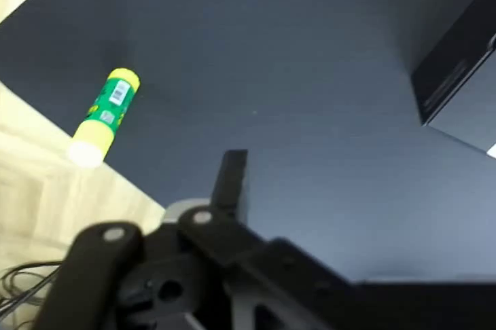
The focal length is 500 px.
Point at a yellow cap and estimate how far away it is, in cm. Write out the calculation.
Position in the image: (92, 138)
Opposite edges: (79, 165), (101, 122)
Apparent size = √((101 - 79)² + (165 - 122)²) = 48 px
Real size ≈ 4.1 cm
Depth = focal length × real size / apparent size = 500 × 4.1 / 48 = 42.7 cm
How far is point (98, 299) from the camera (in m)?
0.088
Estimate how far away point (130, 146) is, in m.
0.575
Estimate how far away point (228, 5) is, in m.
0.461
